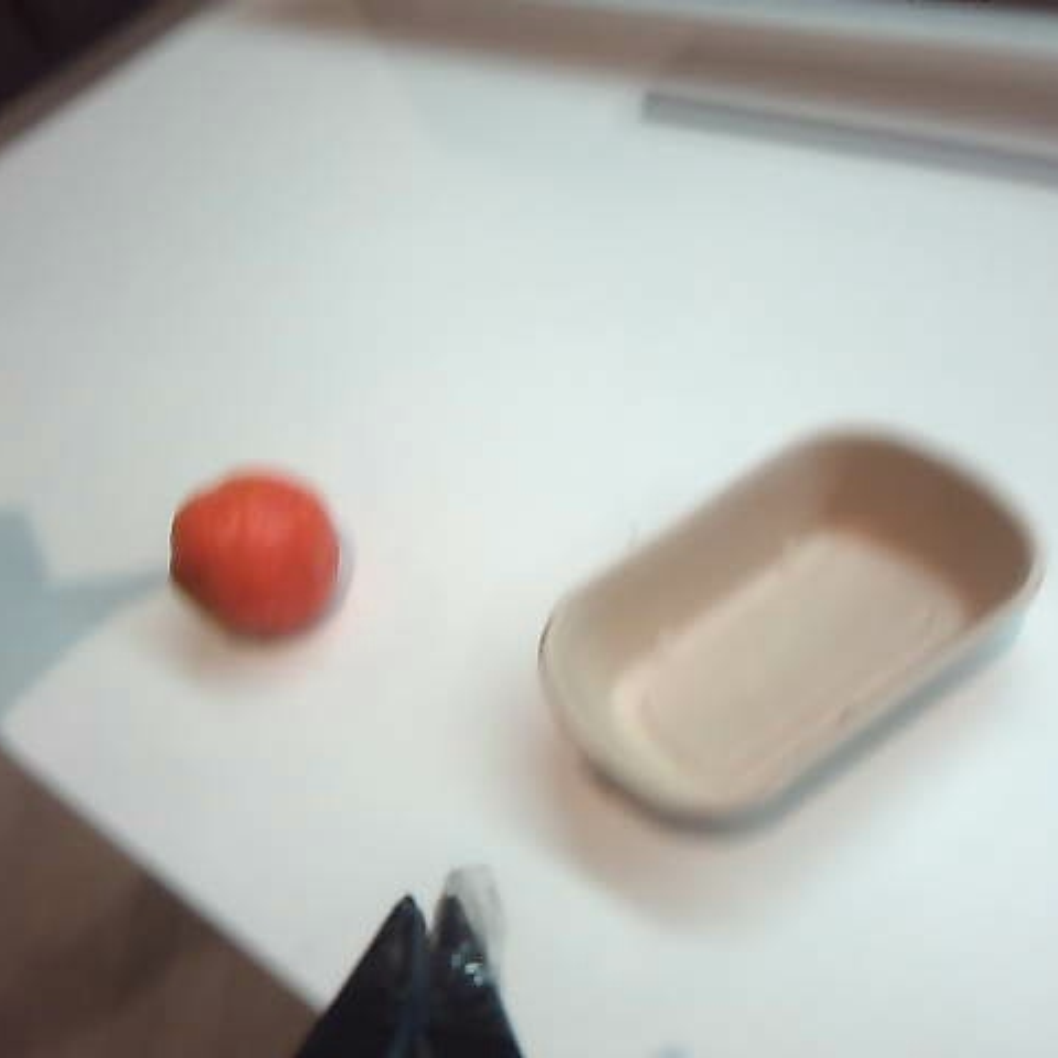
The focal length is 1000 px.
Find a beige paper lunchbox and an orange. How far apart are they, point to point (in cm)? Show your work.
Beige paper lunchbox: at (858, 563), depth ~ 42.9 cm
Orange: at (256, 549), depth ~ 42.7 cm
Offset across the image ~ 25.7 cm
Depth offset = 42.9 - 42.7 = 0.2 cm
Total distance = sqrt(offset across the image**2 + depth offset**2) = sqrt(25.7**2 + 0.2**2) = 25.7 cm
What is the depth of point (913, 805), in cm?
36.5
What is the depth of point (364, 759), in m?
0.424
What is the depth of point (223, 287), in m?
0.665
